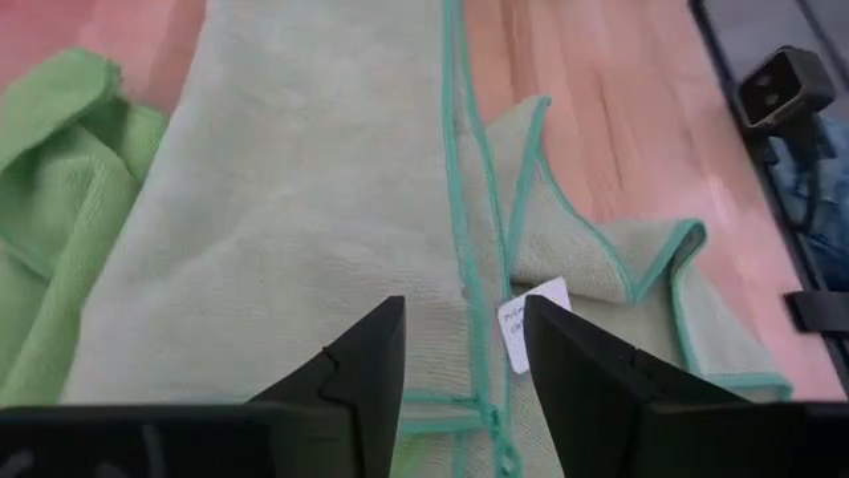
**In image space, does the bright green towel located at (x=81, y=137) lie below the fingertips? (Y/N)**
N

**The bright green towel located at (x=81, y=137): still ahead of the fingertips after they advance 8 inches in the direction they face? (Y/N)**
N

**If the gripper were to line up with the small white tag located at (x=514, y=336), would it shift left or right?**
right

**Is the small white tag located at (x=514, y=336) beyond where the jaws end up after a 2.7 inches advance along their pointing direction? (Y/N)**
Y

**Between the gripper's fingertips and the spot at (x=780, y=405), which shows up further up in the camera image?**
the gripper's fingertips

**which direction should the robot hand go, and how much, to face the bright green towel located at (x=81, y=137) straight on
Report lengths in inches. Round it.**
left 7 inches and up 1 inch

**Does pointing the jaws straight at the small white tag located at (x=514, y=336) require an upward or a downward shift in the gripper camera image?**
down

